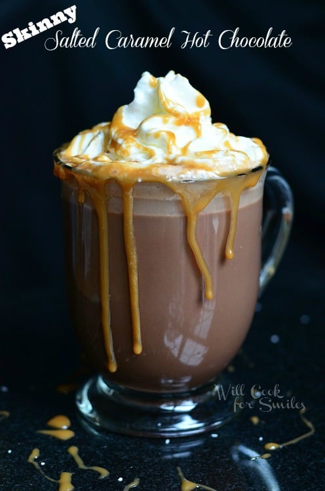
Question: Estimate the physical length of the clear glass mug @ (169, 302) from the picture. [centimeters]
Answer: 12.4 cm

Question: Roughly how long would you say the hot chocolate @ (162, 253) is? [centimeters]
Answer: 15.8 cm

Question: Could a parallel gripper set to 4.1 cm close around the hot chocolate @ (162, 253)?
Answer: no

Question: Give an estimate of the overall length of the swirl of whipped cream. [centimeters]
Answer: 8.2 cm

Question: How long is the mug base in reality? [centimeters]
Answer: 7.3 cm

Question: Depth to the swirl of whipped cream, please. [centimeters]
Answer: 52.5 cm

